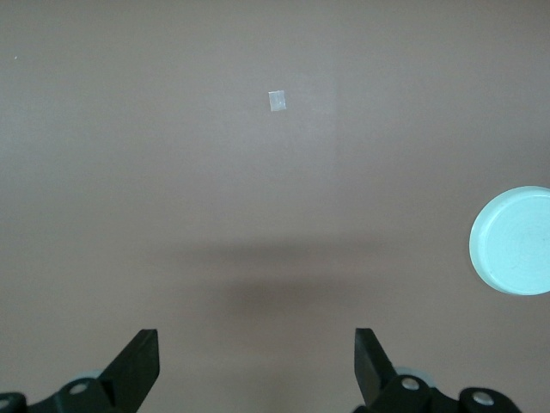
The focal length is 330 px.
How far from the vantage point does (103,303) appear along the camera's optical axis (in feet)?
1.894

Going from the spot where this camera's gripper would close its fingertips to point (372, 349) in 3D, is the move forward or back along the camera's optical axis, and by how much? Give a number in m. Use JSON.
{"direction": "back", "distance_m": 0.037}

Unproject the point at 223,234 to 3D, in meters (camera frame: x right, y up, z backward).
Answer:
(-0.091, -0.040, -0.554)

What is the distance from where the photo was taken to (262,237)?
0.552 metres

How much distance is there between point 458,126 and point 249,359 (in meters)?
0.520

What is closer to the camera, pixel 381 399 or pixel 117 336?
pixel 381 399

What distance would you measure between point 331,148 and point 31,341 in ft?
2.050

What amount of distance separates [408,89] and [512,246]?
29.9cm

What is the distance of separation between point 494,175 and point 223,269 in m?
0.467

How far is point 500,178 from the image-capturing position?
52.9 cm

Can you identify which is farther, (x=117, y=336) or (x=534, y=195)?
(x=117, y=336)

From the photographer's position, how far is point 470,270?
0.551 metres

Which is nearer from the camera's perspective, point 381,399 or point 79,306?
point 381,399

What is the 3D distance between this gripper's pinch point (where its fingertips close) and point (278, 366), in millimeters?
470

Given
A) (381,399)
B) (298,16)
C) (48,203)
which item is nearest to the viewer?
(381,399)

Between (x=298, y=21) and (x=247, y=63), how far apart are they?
0.323ft

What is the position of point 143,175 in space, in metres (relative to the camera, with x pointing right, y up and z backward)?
(-0.221, 0.056, -0.544)

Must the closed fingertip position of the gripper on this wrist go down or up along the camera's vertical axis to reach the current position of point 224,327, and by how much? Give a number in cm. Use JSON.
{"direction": "down", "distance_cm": 14.1}

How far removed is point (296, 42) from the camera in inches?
20.06

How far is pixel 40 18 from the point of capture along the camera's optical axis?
1.689ft

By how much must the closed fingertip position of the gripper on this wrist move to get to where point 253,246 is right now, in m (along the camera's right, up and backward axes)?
(-0.031, 0.002, -0.391)

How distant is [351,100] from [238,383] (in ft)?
1.705

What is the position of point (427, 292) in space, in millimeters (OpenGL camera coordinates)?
(252, -139, -558)

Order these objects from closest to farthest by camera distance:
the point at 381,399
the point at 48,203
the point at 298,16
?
the point at 381,399
the point at 298,16
the point at 48,203

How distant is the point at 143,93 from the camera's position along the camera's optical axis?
1.726 feet

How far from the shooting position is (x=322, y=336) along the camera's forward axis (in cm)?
57.3

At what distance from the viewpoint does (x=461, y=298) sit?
55.8 centimetres
